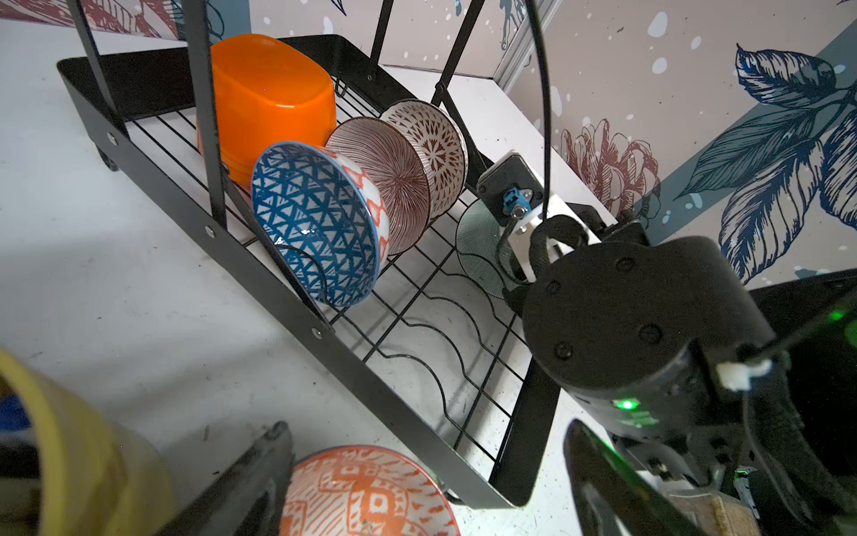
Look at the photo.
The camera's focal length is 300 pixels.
Operator: Is there more horizontal room between the orange bowl at (273, 102) and the left edge of the photo than between it and the right edge?
Robot: no
Operator: When the orange bowl at (273, 102) is dragged toward the photo's centre, which side of it trails, left or right?
Robot: left
